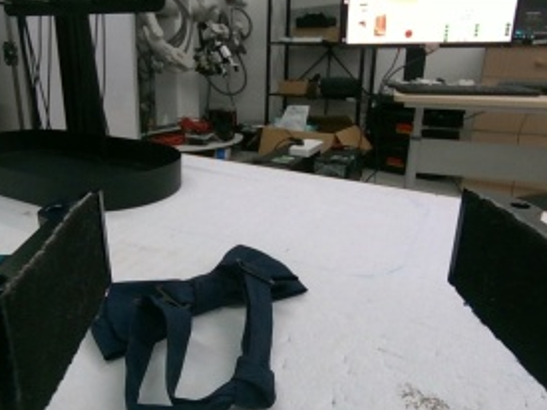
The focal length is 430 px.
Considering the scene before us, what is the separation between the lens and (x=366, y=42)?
5.595ft

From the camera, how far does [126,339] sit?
19.3 cm

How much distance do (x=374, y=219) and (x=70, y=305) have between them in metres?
0.315

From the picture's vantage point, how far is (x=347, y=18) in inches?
66.49

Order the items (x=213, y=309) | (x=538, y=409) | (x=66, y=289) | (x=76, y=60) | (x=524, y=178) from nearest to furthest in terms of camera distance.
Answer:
(x=66, y=289), (x=538, y=409), (x=213, y=309), (x=76, y=60), (x=524, y=178)

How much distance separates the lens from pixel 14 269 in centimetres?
6.4

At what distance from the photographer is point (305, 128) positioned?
2.853 m

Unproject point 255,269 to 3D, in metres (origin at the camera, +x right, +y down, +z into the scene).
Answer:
(-0.010, 0.033, 0.221)

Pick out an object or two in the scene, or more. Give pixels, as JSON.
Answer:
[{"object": "bow tie", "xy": [195, 331]}]

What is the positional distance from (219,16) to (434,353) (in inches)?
142.77

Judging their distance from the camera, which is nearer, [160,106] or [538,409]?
[538,409]

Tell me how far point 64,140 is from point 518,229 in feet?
1.862

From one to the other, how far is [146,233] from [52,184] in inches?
4.03

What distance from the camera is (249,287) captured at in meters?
0.209

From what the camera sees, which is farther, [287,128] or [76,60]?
[287,128]

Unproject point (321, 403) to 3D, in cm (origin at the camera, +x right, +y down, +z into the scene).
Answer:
(1.9, 7.9, 17.7)

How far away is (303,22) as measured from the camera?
3.225 metres

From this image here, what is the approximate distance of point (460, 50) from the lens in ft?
9.352
